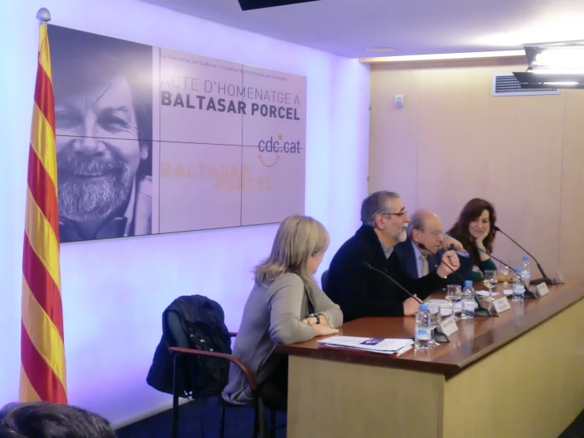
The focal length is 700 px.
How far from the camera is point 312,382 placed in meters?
2.70

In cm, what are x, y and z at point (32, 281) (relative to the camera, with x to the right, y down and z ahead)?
(-119, 28, 320)

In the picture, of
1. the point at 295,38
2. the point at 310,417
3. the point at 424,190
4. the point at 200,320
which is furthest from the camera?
the point at 424,190

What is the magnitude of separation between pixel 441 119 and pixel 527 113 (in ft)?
2.45

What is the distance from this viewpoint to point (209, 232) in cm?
469

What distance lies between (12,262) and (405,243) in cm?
228

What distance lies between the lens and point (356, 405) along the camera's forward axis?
8.57ft

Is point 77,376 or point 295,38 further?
point 295,38

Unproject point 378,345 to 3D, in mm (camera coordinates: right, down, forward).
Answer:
(324, 474, 2629)

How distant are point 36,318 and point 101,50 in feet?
4.93

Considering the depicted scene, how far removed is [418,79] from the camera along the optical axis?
6.29m

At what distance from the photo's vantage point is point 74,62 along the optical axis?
3.64m

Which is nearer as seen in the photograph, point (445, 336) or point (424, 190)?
point (445, 336)

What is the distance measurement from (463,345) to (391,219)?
104cm

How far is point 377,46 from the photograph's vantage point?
550 cm

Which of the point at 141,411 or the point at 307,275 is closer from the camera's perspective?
the point at 307,275

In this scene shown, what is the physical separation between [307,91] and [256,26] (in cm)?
100

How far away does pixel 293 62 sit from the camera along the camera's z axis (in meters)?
5.47

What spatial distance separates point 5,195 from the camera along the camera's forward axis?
3.42m

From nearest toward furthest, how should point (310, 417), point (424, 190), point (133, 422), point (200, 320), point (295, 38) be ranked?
point (310, 417) → point (200, 320) → point (133, 422) → point (295, 38) → point (424, 190)

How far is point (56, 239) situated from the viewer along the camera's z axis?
129 inches

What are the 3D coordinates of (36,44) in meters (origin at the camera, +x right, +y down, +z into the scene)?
(-1.28, -0.87, 3.49)

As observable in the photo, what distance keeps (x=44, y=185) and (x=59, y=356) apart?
80cm
